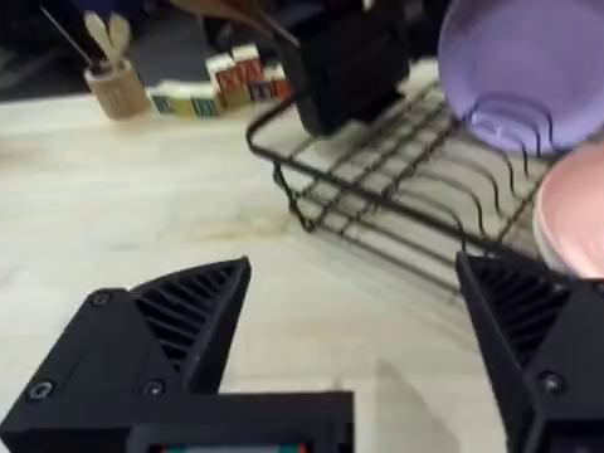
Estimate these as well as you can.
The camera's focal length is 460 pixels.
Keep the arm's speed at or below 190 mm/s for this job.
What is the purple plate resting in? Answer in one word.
Rack
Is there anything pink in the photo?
Yes, there is
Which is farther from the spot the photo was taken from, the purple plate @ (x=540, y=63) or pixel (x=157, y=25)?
Pixel (x=157, y=25) is more distant.
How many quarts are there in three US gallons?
12 quarts
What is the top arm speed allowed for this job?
190 mm/s
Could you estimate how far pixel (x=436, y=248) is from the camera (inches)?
14.6 in or so.
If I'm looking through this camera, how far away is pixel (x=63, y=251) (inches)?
18.0 in.
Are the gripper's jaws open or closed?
Open
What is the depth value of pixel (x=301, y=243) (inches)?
Pixel (x=301, y=243) sits about 16.0 in away.
